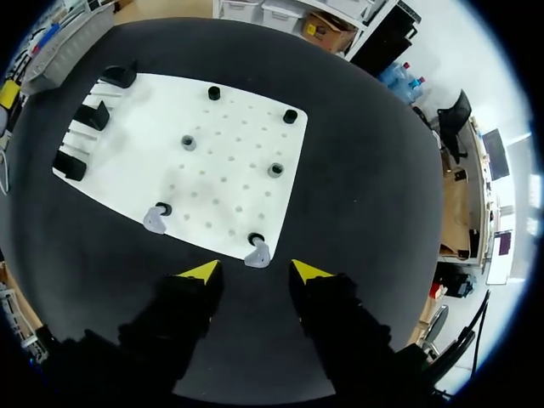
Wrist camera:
<question>Distance of the small lavender earbud at x=256, y=254 from the lens?
[1] 8.7 inches [2] 16.9 inches [3] 32.5 inches [4] 4.5 inches</question>
<answer>4</answer>
<question>Estimate depth: the spot at pixel x=321, y=112.
[1] 26.5 inches [2] 7.4 inches [3] 17.3 inches [4] 11.3 inches</question>
<answer>2</answer>
<question>Tell me the distance from the camera to the spot at pixel x=221, y=337.
[1] 5.3 inches [2] 3.1 inches</question>
<answer>1</answer>
<question>I'd like the distance from the camera to the spot at pixel x=308, y=247.
[1] 4.2 inches [2] 2.7 inches [3] 6.4 inches</question>
<answer>3</answer>
